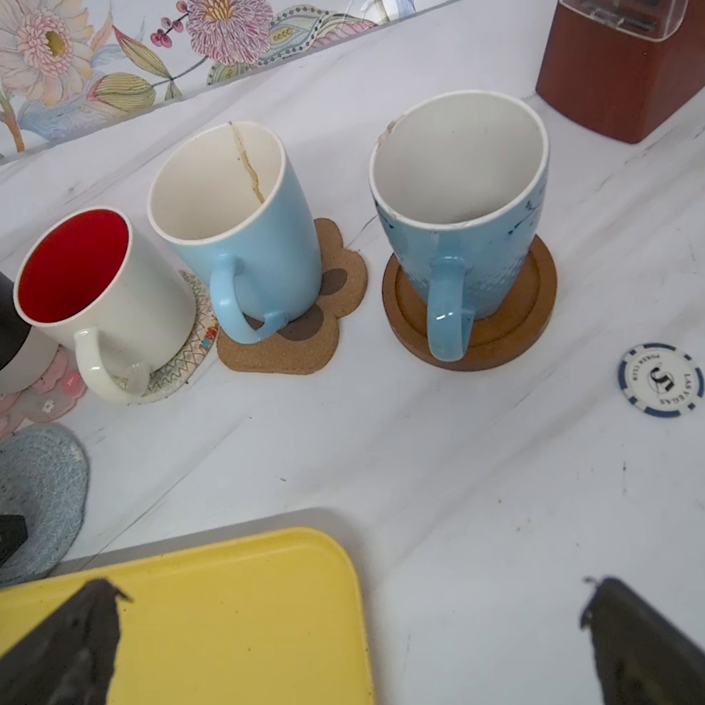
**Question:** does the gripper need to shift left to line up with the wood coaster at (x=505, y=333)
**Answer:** no

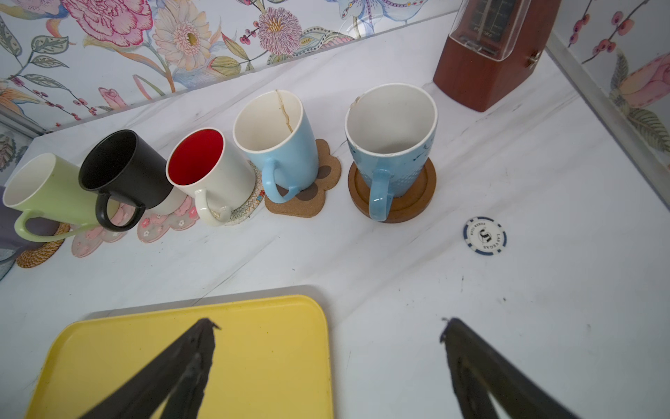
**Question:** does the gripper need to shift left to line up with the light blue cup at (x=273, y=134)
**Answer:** yes

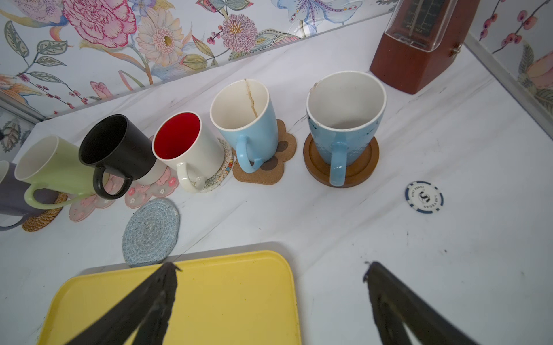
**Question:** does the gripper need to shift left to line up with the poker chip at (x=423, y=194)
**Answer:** no

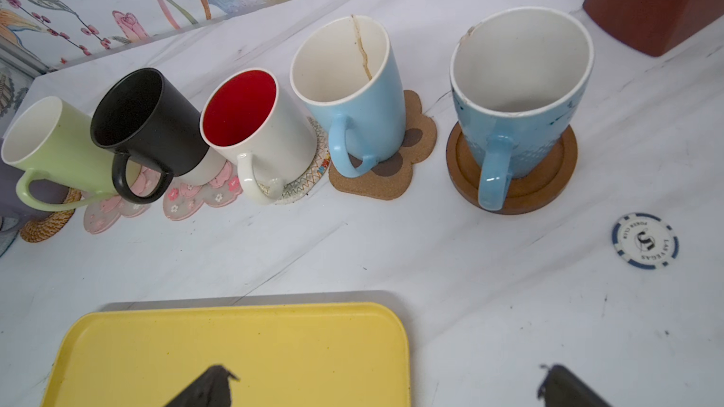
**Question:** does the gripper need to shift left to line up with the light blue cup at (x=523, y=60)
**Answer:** no

